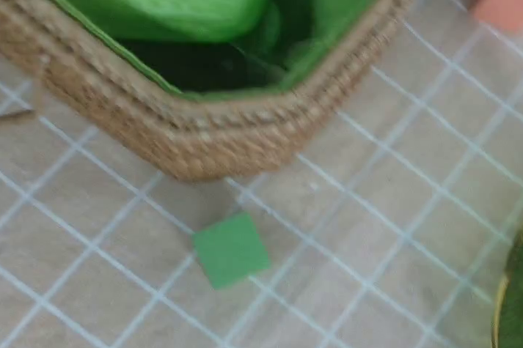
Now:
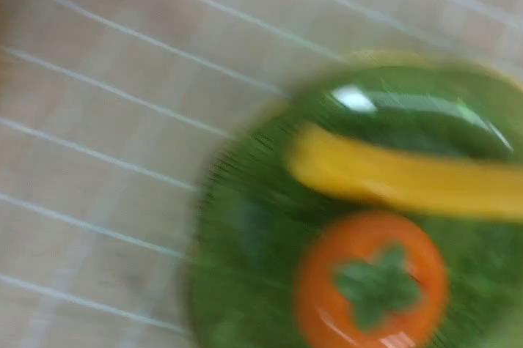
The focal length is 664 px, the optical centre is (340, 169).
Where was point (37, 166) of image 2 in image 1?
[369, 168]
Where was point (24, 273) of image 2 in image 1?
[343, 258]
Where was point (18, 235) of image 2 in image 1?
[345, 224]
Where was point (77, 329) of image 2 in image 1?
[376, 318]
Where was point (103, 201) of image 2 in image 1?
[415, 213]
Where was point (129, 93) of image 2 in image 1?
[452, 124]
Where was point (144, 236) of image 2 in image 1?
[444, 253]
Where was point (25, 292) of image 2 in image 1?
[341, 274]
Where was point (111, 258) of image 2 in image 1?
[414, 264]
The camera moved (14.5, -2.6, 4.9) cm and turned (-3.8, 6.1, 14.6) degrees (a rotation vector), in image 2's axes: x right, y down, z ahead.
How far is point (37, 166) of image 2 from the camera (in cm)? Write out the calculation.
Same point in image 1: (369, 168)
Lens distortion: small
Without the rotation = (369, 168) rotated by (3.8, -6.1, -14.6) degrees = (292, 126)
Disparity in x = 292 - 37 = 255 px
Pixels from centre = 292 - 340 = -48 px
Depth = (focal length * move right - pixels from centre * move ahead) / disparity = (664 * 14.5 - (-48) * 4.9) / 255 = (9628 - (-235.2)) / 255 = 9863.2 / 255 = 38.7 cm
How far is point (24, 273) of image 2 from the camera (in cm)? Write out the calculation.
Same point in image 1: (343, 258)
Lens distortion: small
Without the rotation = (343, 258) rotated by (3.8, -6.1, -14.6) degrees = (290, 220)
Disparity in x = 290 - 24 = 266 px
Pixels from centre = 290 - 340 = -50 px
Depth = (focal length * move right - pixels from centre * move ahead) / disparity = (664 * 14.5 - (-50) * 4.9) / 266 = (9628 - (-245)) / 266 = 9873 / 266 = 37.1 cm
